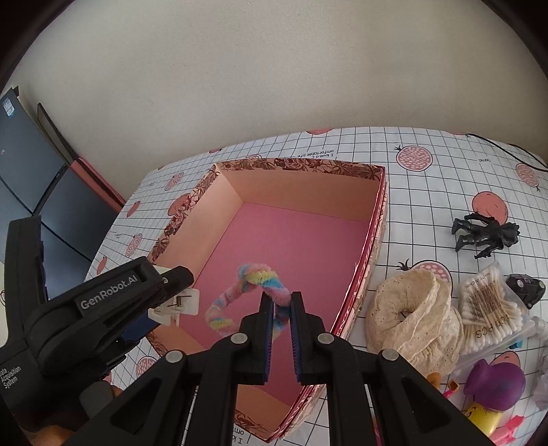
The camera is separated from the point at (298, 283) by 25.0 centimetres.
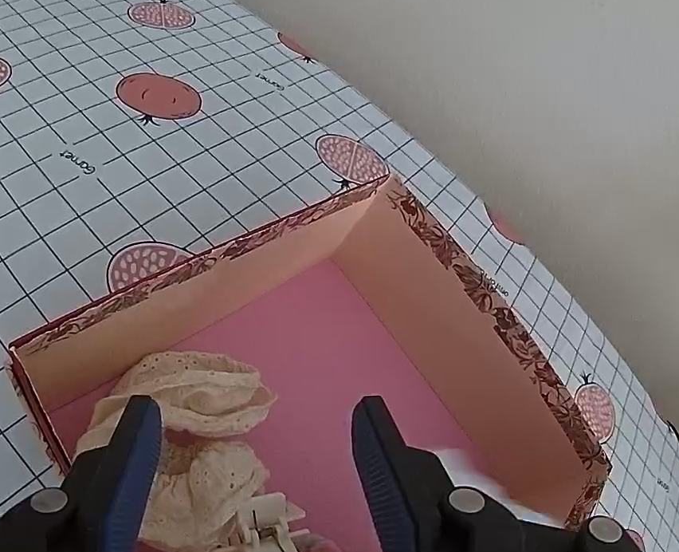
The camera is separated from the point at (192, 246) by 31.1 centimetres.
